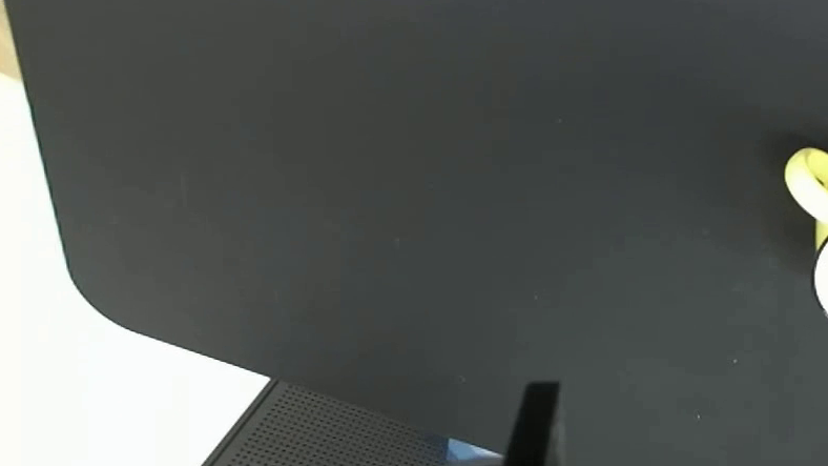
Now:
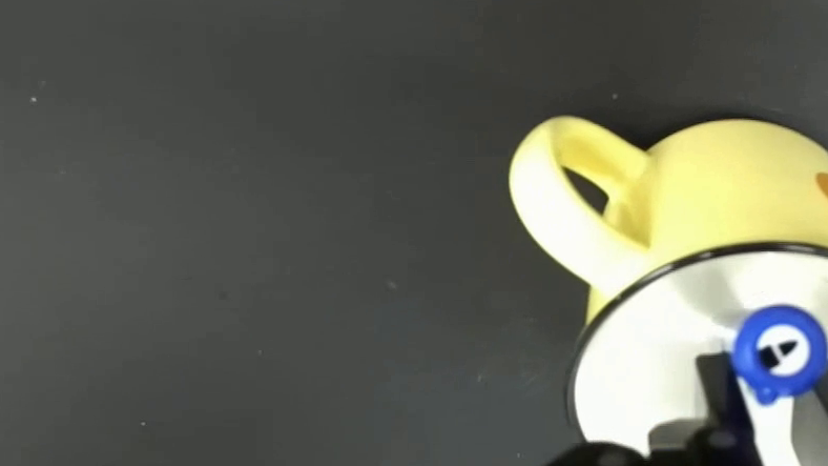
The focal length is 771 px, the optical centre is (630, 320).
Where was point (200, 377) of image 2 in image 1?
[580, 272]
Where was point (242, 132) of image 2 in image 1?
[656, 145]
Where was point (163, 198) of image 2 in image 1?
[603, 173]
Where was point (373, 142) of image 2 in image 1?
[720, 156]
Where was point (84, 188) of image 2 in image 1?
[565, 165]
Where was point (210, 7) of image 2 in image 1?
[664, 88]
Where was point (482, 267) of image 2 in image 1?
[756, 226]
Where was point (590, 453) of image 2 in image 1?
on the gripper
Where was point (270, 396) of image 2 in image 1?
[614, 287]
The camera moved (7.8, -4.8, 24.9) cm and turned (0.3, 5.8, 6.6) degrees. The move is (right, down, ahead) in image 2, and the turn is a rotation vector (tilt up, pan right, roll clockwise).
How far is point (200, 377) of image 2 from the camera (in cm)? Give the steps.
Match in image 1: (580, 272)
Lens distortion: small
Corrected for the turn = (580, 272) rotated by (-0.3, -5.8, -6.6) degrees = (496, 286)
Shift in x = 496 - 200 = 296 px
Pixels from centre = 496 - 630 = -134 px
Depth = (focal length * move right - pixels from centre * move ahead) / shift = (771 * 7.8 - (-134) * 24.9) / 296 = (6013.8 - (-3336.6)) / 296 = 9350.4 / 296 = 31.6 cm
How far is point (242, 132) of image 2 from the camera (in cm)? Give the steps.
Match in image 1: (656, 145)
Lens distortion: small
Corrected for the turn = (656, 145) rotated by (-0.3, -5.8, -6.6) degrees = (558, 151)
Shift in x = 558 - 242 = 316 px
Pixels from centre = 558 - 630 = -72 px
Depth = (focal length * move right - pixels from centre * move ahead) / shift = (771 * 7.8 - (-72) * 24.9) / 316 = (6013.8 - (-1792.8)) / 316 = 7806.6 / 316 = 24.7 cm
